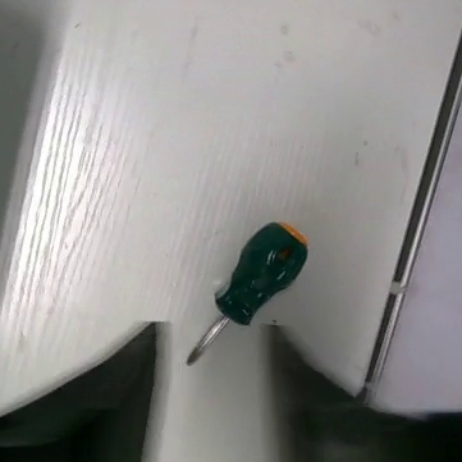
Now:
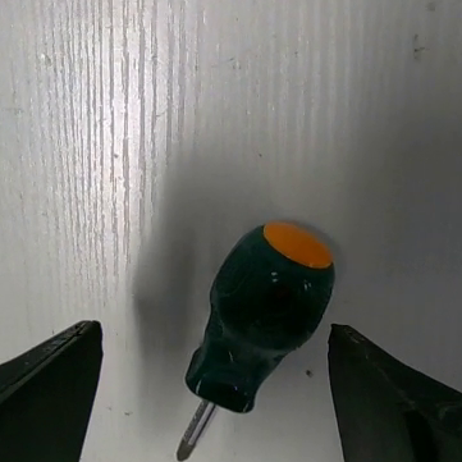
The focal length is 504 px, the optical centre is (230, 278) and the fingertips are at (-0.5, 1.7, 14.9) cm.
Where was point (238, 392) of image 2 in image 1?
[248, 308]
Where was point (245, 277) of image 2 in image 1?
[268, 241]
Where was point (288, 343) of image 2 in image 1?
[282, 281]
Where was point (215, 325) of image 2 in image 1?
[244, 266]
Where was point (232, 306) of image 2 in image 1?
[257, 255]
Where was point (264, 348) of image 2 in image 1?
[271, 280]
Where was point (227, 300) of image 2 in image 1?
[255, 251]
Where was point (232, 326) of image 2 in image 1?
[256, 266]
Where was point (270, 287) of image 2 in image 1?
[281, 248]
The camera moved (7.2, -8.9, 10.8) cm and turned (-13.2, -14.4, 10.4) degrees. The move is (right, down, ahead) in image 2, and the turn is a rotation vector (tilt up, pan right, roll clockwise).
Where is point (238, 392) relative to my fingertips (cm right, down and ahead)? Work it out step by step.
Same point in image 1: (248, 308)
Lens distortion: small
With the camera's turn undone = (248, 308) rotated by (13.2, 14.4, -10.4) degrees = (374, 174)
Parallax in y = 174 − 392 = -218 px
Pixels from centre = 174 − 278 = -104 px
Depth = (focal length × move down − pixels from centre × move ahead) / parallax = (504 × (-8.9) − (-104) × 10.8) / (-218) = (-4485.6 − (-1123.2)) / (-218) = -3362.4 / (-218) = 15.4 cm
Right of the camera = (x − centre x) × depth / focal length = (238 − 230) × 15.4 / 504 = 0.2 cm
Down from the camera = (y − centre y) × depth / focal length = (392 − 278) × 15.4 / 504 = 3.5 cm
From the fingertips = (right, down, depth) − fingertips = (0.2, 3.5, 15.4) − (-0.5, 1.7, 14.9) = (0.7, 1.8, 0.5) cm
Is that point where the fingertips would close? maybe
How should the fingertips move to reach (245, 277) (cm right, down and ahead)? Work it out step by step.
Same point in image 1: (268, 241)
Lens distortion: small
With the camera's turn undone = (268, 241) rotated by (13.2, 14.4, -10.4) degrees = (386, 95)
Parallax in y = 95 − 277 = -182 px
Pixels from centre = 95 − 278 = -183 px
Depth = (focal length × move down − pixels from centre × move ahead) / parallax = (504 × (-8.9) − (-183) × 10.8) / (-182) = (-4485.6 − (-1976.4)) / (-182) = -2509.2 / (-182) = 13.8 cm
Right of the camera = (x − centre x) × depth / focal length = (245 − 230) × 13.8 / 504 = 0.4 cm
Down from the camera = (y − centre y) × depth / focal length = (277 − 278) × 13.8 / 504 = 0.0 cm
From the fingertips = (right, down, depth) − fingertips = (0.4, 0.0, 13.8) − (-0.5, 1.7, 14.9) = (0.9, -1.7, -1.1) cm
Is that point where the fingertips would close? no
